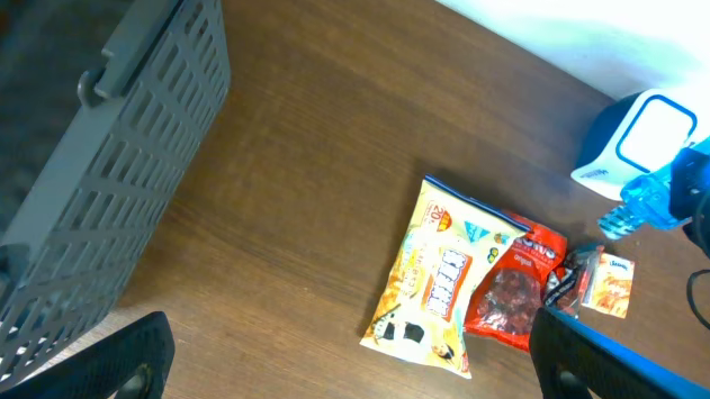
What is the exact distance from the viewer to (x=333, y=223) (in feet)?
1.51

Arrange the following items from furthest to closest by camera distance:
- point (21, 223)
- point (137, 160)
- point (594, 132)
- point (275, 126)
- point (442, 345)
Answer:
point (594, 132) → point (275, 126) → point (442, 345) → point (137, 160) → point (21, 223)

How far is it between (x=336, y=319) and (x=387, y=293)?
0.07 metres

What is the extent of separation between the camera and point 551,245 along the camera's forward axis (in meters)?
0.47

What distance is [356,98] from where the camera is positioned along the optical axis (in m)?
0.48

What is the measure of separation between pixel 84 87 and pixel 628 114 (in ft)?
1.80

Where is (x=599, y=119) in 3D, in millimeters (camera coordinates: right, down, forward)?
(346, -113, 514)

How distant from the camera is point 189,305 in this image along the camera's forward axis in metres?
0.43

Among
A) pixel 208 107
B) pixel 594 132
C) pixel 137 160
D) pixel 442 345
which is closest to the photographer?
pixel 137 160

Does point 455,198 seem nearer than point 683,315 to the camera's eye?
Yes

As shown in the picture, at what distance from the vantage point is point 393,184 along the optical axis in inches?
18.72

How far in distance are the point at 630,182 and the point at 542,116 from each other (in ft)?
0.48

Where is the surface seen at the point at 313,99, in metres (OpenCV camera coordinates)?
(-0.054, -0.129, 0.473)

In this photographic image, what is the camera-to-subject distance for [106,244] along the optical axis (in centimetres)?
29.8

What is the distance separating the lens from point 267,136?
46.1cm

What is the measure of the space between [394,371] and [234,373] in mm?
193

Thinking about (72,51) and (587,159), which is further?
(587,159)

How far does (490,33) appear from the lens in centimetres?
51.4

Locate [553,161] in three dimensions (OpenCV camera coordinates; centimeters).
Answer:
(27.6, -5.3, 50.8)

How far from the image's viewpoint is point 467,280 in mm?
428

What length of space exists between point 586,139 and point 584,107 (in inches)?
1.95

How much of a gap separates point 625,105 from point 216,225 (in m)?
0.54

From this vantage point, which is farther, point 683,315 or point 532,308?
point 683,315
